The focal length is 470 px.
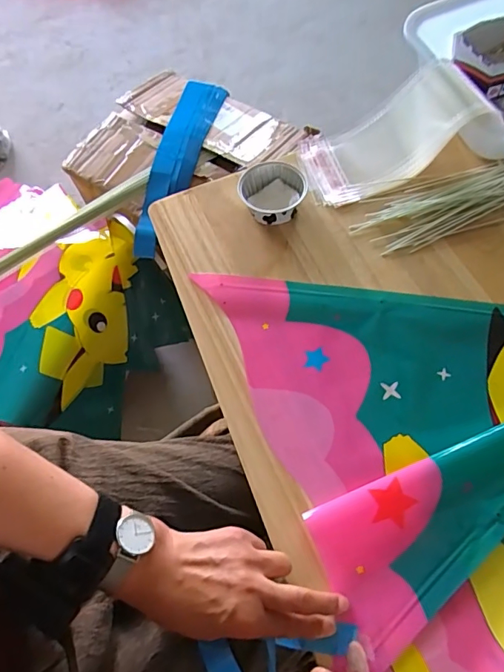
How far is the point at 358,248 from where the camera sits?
57.9 centimetres

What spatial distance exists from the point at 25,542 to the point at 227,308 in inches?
12.20

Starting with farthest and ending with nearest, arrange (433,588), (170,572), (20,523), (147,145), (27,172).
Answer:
(27,172)
(147,145)
(433,588)
(170,572)
(20,523)

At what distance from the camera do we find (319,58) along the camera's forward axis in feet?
5.08

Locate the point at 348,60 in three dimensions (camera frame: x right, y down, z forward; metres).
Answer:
(0.311, -0.887, 1.520)

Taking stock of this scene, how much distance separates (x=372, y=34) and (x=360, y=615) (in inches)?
67.93

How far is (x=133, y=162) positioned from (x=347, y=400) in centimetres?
67.8

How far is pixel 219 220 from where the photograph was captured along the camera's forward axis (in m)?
0.62

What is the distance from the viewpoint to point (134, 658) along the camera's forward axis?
15.56 inches

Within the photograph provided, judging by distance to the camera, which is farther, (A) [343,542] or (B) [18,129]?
(B) [18,129]

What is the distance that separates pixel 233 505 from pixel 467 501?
222mm

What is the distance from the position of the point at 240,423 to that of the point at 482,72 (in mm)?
562

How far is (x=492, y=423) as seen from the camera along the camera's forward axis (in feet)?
1.54

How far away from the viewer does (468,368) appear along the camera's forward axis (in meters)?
0.50

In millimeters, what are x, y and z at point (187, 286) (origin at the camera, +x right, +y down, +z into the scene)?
(-77, -59, 570)

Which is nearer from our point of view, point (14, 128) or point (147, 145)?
point (147, 145)

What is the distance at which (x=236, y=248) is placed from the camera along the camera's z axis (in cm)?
60.1

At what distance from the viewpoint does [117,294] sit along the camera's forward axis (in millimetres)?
895

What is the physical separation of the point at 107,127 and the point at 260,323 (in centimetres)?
67.2

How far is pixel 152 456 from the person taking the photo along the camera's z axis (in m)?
0.49

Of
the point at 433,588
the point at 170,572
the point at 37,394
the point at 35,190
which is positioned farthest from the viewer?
the point at 35,190

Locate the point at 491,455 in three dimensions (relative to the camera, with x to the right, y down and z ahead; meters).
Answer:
(0.228, 0.114, 0.451)

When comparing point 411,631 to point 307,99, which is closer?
point 411,631
